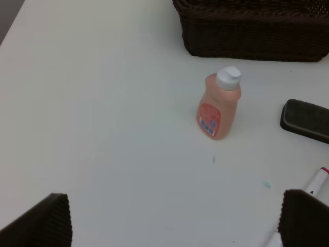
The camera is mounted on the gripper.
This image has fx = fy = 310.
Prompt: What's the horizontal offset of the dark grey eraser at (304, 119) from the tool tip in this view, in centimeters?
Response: 18.9 cm right, roughly.

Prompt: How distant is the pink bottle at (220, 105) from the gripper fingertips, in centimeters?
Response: The fingertips are 25.3 cm from the pink bottle at (220, 105).

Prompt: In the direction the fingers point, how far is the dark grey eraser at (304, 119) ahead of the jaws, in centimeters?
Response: Roughly 30.1 cm.

